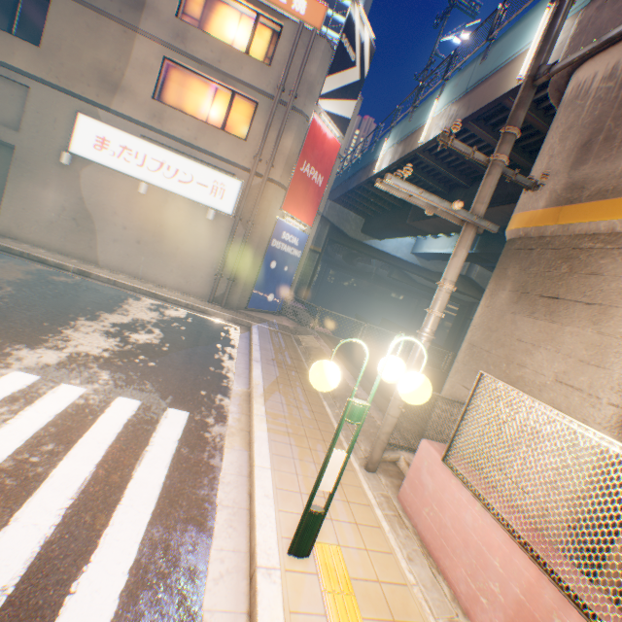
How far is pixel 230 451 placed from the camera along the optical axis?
4559 mm

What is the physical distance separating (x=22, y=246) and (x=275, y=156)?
994 cm

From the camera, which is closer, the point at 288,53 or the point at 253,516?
the point at 253,516

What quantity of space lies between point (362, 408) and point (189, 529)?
7.15 ft

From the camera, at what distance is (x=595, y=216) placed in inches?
180

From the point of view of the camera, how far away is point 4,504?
2.76m

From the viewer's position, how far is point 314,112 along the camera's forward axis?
43.9ft

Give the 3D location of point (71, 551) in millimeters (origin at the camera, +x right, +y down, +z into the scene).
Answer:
(-1995, 2003, 2590)

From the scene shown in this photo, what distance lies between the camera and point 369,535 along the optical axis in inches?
144

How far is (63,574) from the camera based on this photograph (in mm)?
2418

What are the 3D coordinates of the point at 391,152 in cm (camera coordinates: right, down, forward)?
(429, -849, 1662)

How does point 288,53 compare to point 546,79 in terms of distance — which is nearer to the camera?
point 546,79

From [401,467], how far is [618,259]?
4376 millimetres

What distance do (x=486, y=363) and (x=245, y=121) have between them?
13.1 m

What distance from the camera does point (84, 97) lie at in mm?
11438

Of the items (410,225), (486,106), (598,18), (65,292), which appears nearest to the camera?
(598,18)

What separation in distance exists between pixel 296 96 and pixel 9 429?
13.8m

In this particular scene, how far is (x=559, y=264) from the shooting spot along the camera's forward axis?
16.1 ft

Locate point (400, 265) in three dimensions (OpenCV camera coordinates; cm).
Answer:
(908, -456, 3141)

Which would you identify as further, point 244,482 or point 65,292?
point 65,292

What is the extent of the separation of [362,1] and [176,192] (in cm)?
4296

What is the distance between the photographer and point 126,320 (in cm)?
830

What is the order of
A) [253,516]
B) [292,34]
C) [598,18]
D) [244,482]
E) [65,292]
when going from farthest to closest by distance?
[292,34]
[65,292]
[598,18]
[244,482]
[253,516]
